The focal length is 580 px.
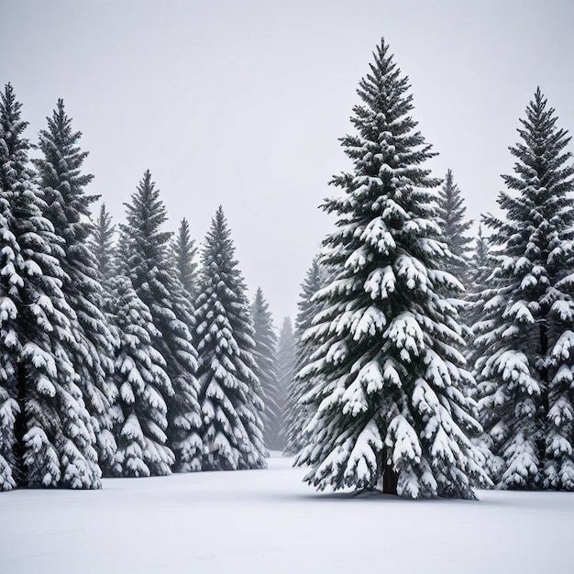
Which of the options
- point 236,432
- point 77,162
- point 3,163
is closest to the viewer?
point 3,163

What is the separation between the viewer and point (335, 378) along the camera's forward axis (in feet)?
64.0

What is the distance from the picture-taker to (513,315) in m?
24.1

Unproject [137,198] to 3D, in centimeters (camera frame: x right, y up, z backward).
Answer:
(-917, 544, -3559)

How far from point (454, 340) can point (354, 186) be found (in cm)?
627

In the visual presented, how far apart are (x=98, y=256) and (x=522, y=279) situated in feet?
110

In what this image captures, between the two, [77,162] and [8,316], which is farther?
[77,162]

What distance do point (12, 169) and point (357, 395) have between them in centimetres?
1532

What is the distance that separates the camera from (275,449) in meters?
74.8

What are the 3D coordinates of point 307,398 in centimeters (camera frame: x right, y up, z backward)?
(67, -363, -1886)

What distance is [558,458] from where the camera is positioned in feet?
73.0

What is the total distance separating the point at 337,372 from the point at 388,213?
551cm

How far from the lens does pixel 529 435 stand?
22906 millimetres

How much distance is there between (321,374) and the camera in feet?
65.4

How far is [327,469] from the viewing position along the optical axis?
17234 millimetres

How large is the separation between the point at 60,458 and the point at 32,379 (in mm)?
2984

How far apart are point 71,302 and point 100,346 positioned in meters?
2.88

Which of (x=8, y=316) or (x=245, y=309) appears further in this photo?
(x=245, y=309)

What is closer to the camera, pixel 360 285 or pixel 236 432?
pixel 360 285

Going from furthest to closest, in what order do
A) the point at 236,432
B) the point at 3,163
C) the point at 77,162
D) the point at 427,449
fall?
the point at 236,432 → the point at 77,162 → the point at 3,163 → the point at 427,449

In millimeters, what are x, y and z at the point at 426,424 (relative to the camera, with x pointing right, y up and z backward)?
(4234, -4151, -17516)

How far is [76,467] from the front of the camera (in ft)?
66.5

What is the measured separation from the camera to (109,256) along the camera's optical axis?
47.1 m
